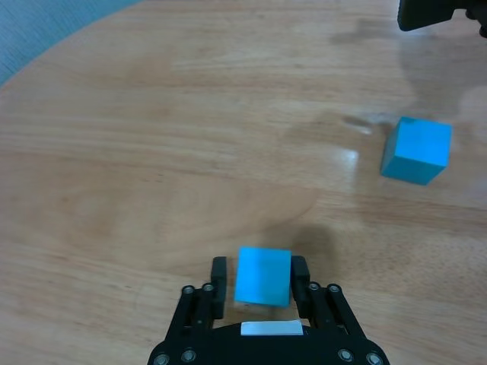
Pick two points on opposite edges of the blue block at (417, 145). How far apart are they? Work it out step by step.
Actual size ≈ 4.1 cm
Endpoints: (411, 181), (423, 120)
Size in pixels = √((423 - 411)² + (181 - 120)²) = 62 px
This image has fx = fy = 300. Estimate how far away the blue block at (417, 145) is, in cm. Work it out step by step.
Distance = focal length × actual size / size in pixels = 300 × 4.1 / 62 = 19.8 cm
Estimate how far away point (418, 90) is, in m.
0.23
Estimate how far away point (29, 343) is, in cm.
20.0
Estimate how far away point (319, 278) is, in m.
0.19
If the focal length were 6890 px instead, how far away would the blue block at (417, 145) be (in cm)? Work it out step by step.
Distance = focal length × actual size / size in pixels = 6890 × 4.1 / 62 = 455.6 cm
